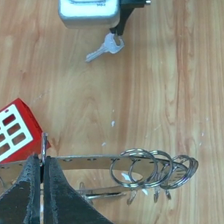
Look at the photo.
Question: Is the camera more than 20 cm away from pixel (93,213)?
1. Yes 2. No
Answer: 2.

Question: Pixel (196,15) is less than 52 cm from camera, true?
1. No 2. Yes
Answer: 2.

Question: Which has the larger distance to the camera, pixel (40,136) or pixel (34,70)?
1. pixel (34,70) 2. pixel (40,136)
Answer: 1.

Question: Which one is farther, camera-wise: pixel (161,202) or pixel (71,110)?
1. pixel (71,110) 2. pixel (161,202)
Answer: 1.

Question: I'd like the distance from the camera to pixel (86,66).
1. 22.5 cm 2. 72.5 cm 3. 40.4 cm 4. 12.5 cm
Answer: 3.

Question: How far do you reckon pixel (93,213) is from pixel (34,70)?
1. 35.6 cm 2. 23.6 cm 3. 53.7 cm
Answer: 1.

